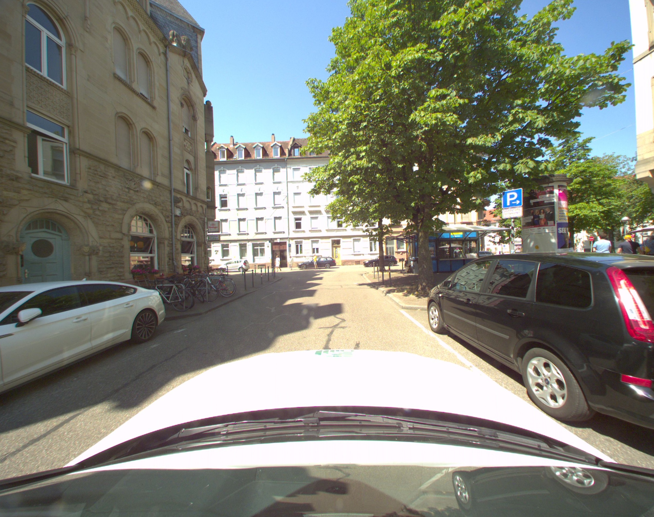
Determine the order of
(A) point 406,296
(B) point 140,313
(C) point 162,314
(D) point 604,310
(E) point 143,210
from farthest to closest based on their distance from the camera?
1. (E) point 143,210
2. (A) point 406,296
3. (C) point 162,314
4. (B) point 140,313
5. (D) point 604,310

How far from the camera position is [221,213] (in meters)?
35.4

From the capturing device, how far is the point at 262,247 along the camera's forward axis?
35.7 metres

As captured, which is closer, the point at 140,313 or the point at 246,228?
the point at 140,313

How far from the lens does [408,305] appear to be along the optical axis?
7.29 meters

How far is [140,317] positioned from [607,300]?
6.96 meters

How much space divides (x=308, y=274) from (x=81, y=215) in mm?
15113

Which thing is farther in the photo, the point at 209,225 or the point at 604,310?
the point at 209,225

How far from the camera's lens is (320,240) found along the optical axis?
35317mm

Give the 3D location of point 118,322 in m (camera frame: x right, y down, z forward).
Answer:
(-3.88, 1.18, 4.45)

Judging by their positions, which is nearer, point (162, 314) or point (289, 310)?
point (162, 314)

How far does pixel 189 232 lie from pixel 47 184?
8.05 metres

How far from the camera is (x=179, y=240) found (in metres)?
13.6

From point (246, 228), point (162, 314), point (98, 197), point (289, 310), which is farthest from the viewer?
point (246, 228)

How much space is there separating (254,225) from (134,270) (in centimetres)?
2547

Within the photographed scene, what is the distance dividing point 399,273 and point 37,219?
54.1ft

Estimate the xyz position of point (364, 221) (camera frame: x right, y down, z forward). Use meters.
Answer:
(2.69, -2.86, 19.90)

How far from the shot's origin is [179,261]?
44.7 feet

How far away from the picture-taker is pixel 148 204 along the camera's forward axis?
11462 mm

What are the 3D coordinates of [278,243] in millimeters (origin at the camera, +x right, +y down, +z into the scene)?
(-7648, -1907, 35602)

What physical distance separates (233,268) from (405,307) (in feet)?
91.2

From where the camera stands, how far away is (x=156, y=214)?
39.2 feet

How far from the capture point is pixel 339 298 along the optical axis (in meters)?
9.07
